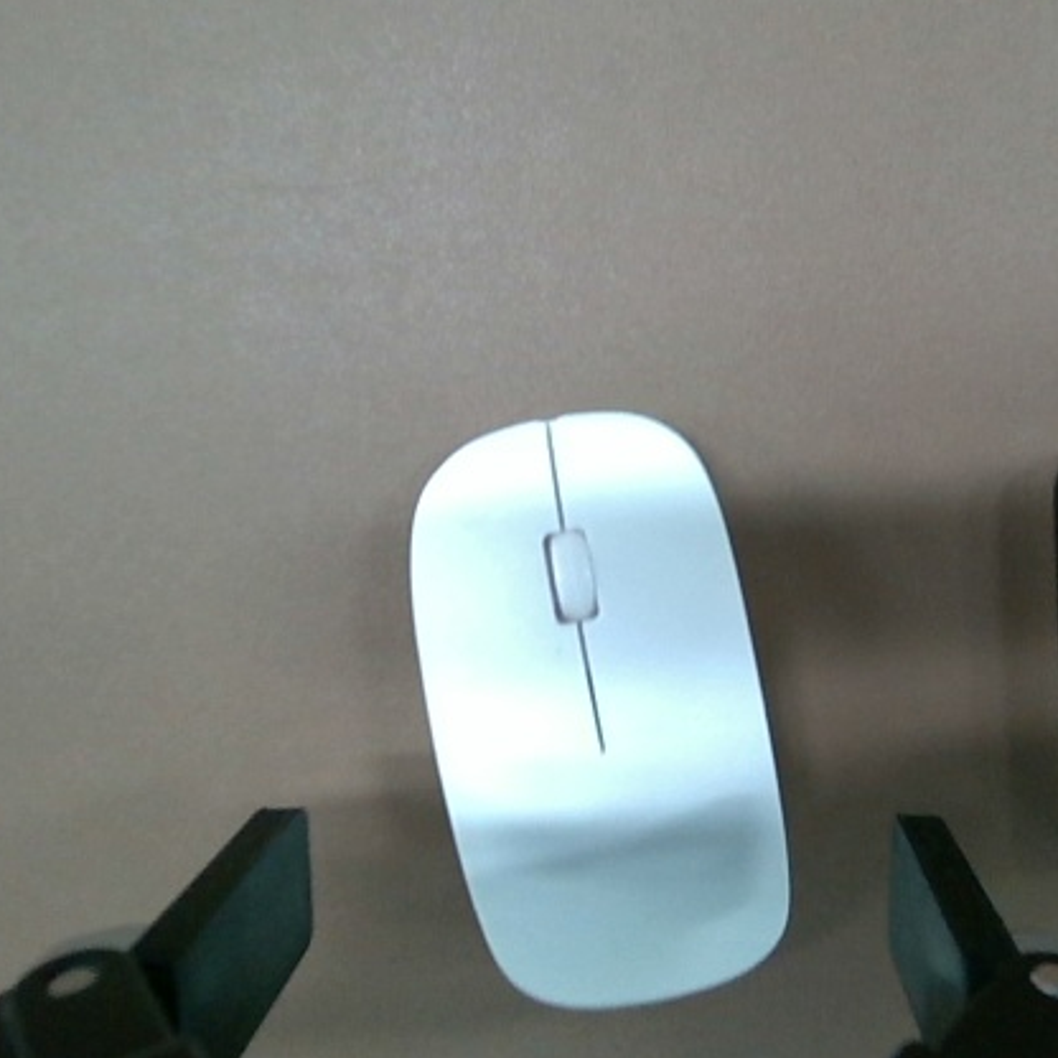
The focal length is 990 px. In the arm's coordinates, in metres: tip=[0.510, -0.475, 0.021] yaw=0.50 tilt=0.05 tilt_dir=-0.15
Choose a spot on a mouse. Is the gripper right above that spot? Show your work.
Mouse: at (596, 708)
Going straight down, the gripper lands at: (603, 799)
Offset right in the picture ≈ -0.001 m
Offset up in the picture ≈ 0.017 m
Picture right, in the arm's axes = (cos(yaw), sin(yaw)) = (cos(0.50), sin(0.50)) = (0.878, 0.479)
Picture up, in the arm's axes = (-sin(yaw), cos(yaw)) = (-0.479, 0.878)
Move = offset right × picture right + offset up × picture up = -0.001 × (0.878, 0.479) + 0.017 × (-0.479, 0.878) = (-0.009, 0.014) m
New position = tip + move = (0.510, -0.475) + (-0.009, 0.014) = (0.501, -0.461) m
Distance to move = √((-0.009)² + 0.014²) = 0.017 m
Lined up (within 0.02 m)? 0.017 < 0.02, so yes
